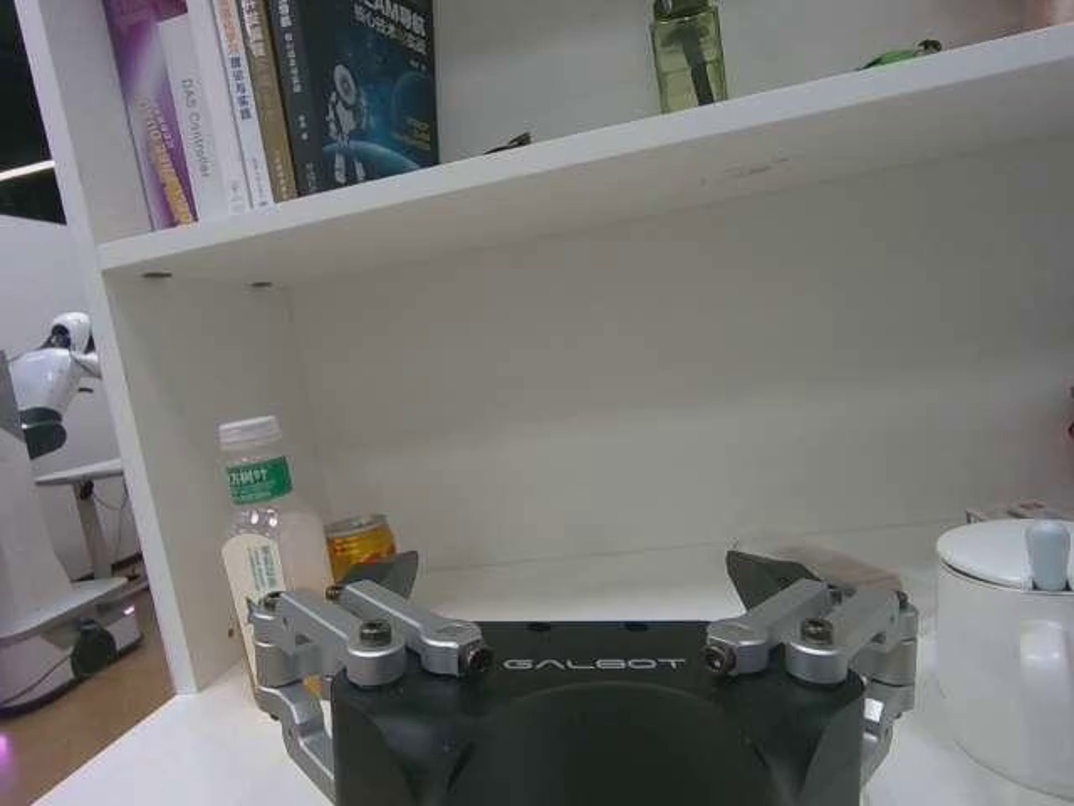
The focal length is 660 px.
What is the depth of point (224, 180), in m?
0.501
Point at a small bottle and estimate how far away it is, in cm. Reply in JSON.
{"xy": [688, 49], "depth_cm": 45.9}
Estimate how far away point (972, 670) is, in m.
0.290
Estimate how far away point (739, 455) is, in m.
0.636
